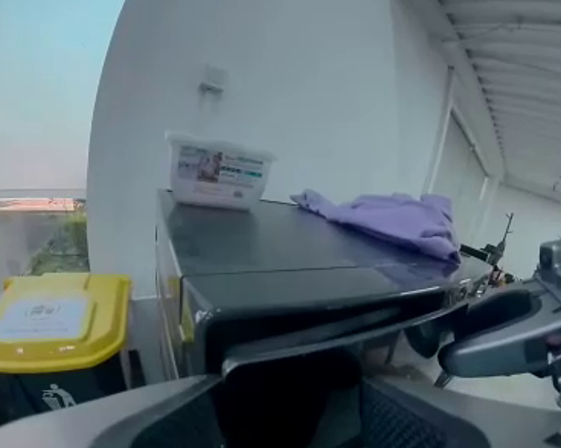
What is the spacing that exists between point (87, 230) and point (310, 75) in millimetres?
1078

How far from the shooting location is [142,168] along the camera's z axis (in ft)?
2.328

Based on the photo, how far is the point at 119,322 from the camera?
45.5cm

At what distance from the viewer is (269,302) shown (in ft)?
0.306

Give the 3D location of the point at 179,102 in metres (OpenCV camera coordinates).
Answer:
(-0.343, -0.422, 0.732)

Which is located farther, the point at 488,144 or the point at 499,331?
the point at 488,144

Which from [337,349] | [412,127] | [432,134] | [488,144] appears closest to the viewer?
[337,349]

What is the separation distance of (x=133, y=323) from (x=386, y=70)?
181.0 cm

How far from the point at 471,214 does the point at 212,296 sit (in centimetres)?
529.6

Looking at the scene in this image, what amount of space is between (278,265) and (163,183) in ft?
2.536

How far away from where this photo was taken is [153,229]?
76.6cm

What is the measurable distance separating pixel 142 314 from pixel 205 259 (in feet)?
2.362

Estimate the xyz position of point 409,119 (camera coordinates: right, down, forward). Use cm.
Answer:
(91.8, -79.2, 151.1)

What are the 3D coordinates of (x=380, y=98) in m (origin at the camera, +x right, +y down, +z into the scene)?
(0.588, -0.781, 1.275)

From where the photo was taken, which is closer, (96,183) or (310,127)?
(96,183)

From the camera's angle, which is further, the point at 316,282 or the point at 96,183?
the point at 96,183

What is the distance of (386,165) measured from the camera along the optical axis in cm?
145.6

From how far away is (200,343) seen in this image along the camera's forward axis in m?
0.081

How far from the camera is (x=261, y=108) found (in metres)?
0.904

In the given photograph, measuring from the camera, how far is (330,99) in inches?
42.30

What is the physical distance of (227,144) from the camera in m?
0.316

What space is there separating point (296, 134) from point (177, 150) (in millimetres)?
816

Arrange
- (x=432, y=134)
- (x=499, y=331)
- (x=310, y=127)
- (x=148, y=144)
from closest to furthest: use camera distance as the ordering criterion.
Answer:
(x=499, y=331) < (x=148, y=144) < (x=310, y=127) < (x=432, y=134)
